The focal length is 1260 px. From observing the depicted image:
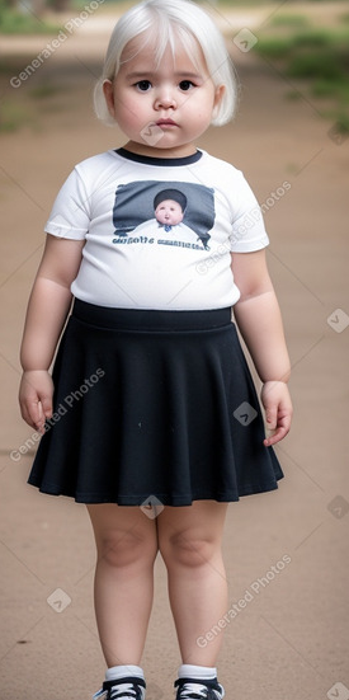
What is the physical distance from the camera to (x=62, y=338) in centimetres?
264

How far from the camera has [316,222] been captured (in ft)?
30.1

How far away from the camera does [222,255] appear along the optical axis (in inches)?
101

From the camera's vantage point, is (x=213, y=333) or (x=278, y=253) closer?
(x=213, y=333)

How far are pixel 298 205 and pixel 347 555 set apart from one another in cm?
632

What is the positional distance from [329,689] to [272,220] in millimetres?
6574

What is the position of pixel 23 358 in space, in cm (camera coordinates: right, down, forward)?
(-32, 2, 263)

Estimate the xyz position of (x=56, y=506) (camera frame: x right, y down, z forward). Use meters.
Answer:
(-0.38, 0.50, 4.03)

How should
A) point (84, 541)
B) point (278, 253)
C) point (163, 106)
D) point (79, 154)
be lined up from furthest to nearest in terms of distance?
point (79, 154) → point (278, 253) → point (84, 541) → point (163, 106)

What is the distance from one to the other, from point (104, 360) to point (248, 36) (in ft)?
55.5

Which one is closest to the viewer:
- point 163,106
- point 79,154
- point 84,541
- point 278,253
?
point 163,106

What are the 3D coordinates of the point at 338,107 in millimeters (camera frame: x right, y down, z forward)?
(1783, -2640, 13831)

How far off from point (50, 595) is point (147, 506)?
86cm

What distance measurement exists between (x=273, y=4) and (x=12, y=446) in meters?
37.3

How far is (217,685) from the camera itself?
9.06 ft

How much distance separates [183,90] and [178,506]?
2.72 feet

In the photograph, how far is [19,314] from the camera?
6818 mm

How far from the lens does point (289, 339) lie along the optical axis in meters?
6.06

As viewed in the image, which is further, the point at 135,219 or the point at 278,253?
the point at 278,253

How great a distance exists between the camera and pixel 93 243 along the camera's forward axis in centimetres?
254

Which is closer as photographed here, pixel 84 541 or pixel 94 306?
pixel 94 306

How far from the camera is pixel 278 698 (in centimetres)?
287

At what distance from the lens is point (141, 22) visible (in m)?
2.50
